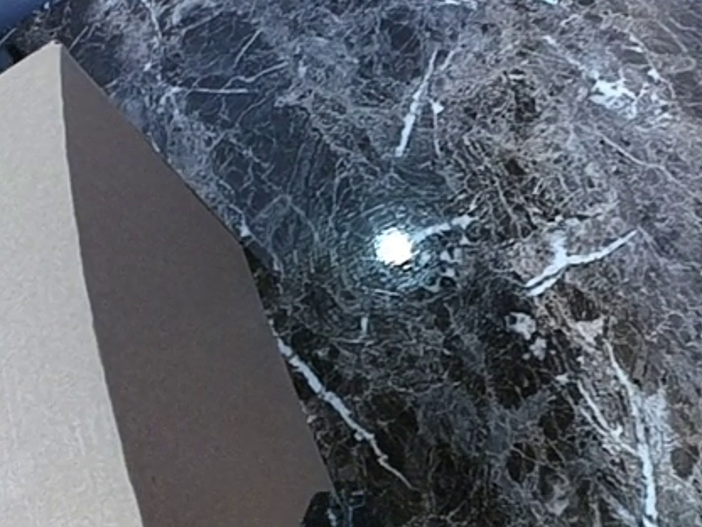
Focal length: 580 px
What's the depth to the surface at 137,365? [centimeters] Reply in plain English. The z-distance from the camera to the surface at 137,365 is 14.2 centimeters.
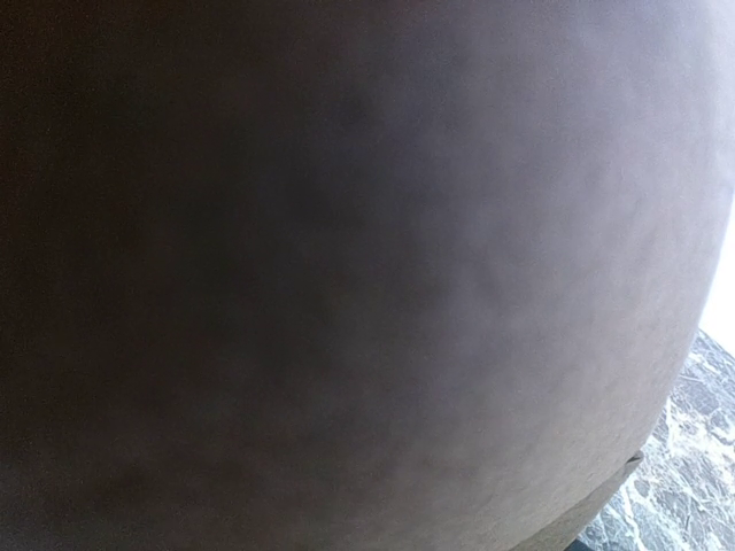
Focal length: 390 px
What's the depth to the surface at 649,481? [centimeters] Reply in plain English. The z-distance from the camera to the surface at 649,481 is 21.1 centimeters.
